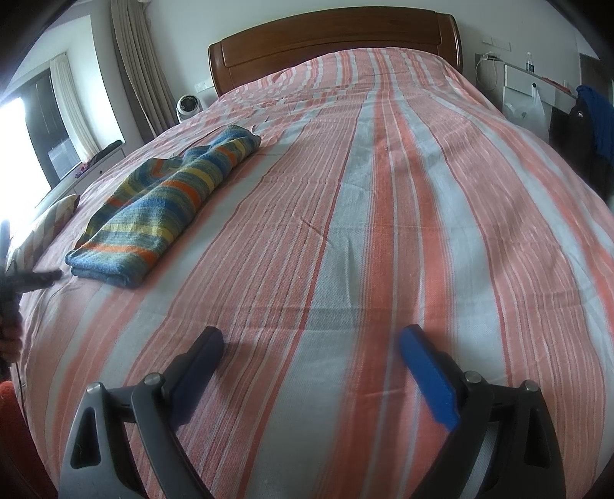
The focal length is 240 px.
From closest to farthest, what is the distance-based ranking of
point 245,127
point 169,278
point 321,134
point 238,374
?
point 238,374, point 169,278, point 321,134, point 245,127

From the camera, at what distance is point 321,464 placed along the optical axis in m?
0.068

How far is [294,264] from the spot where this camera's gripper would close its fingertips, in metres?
0.040

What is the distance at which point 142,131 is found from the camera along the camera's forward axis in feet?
5.016

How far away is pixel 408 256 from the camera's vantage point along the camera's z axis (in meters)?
0.139

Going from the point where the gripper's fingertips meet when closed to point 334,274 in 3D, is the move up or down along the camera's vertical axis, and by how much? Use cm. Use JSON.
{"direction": "up", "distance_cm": 3.0}

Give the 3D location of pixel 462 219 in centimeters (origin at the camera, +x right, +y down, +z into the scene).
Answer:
(11.6, -3.3, 15.2)

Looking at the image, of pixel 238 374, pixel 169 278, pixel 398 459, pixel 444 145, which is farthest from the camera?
pixel 444 145

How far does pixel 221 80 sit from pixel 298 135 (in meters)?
1.712

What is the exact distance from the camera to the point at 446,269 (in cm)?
12.8

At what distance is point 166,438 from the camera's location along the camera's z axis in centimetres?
3.8

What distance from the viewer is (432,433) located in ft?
0.232

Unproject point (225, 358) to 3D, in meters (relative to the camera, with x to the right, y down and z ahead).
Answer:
(-0.043, 0.047, 0.106)

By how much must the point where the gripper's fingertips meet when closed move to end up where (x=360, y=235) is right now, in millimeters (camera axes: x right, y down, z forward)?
(31, -55, 25)

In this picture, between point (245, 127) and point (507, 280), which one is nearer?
point (507, 280)

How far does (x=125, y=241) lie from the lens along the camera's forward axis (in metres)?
0.176

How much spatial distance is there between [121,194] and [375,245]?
0.333 metres

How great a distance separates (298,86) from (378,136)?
1002 mm

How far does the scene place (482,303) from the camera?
107 mm

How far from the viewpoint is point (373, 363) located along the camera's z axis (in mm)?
98

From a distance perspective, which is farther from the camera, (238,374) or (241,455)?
(238,374)

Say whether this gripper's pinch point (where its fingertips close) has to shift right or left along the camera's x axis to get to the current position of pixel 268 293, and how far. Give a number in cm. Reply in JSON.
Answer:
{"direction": "left", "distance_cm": 2.5}

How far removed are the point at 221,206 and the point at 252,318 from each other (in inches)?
5.40

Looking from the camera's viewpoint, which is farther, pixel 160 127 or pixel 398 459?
pixel 160 127

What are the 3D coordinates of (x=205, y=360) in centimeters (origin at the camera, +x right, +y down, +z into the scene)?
(-4.4, 4.0, 8.5)

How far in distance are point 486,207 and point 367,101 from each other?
0.500 meters

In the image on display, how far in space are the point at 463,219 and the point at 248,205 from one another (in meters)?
0.181
